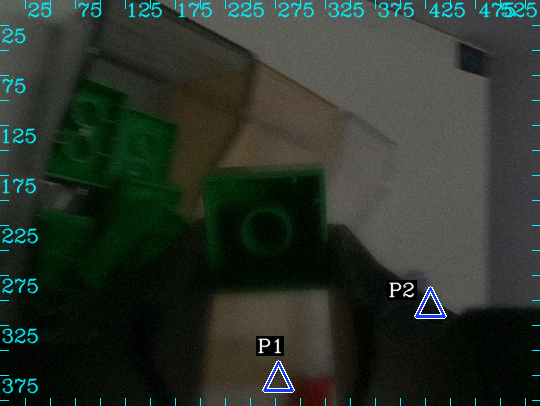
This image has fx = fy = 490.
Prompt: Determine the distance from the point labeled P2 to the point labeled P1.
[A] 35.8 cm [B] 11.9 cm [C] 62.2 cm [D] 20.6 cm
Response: D

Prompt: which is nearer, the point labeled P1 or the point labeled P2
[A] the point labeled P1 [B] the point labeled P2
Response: B

